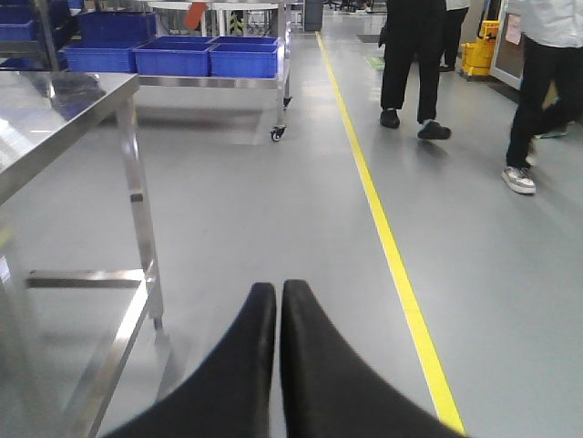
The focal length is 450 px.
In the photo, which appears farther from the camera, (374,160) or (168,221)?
(374,160)

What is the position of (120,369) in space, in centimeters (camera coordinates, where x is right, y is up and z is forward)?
(-37.8, -39.8, 106.6)

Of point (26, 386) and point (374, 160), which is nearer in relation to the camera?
point (26, 386)

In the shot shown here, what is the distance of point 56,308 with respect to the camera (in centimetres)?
147.9

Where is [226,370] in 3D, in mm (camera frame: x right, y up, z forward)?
(-9, -29, 76)

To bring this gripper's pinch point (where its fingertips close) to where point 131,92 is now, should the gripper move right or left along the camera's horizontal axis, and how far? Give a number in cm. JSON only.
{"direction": "left", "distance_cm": 34.8}

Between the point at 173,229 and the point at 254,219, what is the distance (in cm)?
35.2

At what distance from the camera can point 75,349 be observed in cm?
132.9

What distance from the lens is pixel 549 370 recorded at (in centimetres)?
128.7

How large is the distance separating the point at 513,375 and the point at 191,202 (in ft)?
4.802

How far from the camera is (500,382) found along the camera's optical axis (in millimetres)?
1244

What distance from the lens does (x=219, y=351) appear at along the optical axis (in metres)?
0.080

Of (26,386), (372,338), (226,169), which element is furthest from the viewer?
(226,169)

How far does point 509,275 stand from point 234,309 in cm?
101.5

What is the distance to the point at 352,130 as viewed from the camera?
3164 mm

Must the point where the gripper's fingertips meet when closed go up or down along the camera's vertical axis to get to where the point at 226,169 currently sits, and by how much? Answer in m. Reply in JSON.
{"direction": "up", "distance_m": 0.195}

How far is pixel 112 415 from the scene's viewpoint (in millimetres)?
1137

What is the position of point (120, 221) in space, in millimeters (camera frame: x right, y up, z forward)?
(-706, -96, 1983)

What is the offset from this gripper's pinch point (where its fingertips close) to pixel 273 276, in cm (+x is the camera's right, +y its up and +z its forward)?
(-3.0, -25.0, 152.7)

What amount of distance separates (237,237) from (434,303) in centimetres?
80.3

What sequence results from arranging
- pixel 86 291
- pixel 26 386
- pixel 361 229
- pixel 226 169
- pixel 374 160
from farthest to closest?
pixel 374 160 > pixel 226 169 > pixel 361 229 > pixel 86 291 > pixel 26 386

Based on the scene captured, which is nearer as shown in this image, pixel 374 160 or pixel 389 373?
pixel 389 373

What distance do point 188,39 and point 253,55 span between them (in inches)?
23.22

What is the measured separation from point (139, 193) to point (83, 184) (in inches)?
51.09

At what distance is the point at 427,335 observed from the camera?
140.0 cm

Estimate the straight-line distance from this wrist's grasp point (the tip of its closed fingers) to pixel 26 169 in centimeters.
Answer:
64.7

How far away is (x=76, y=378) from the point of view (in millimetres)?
1238
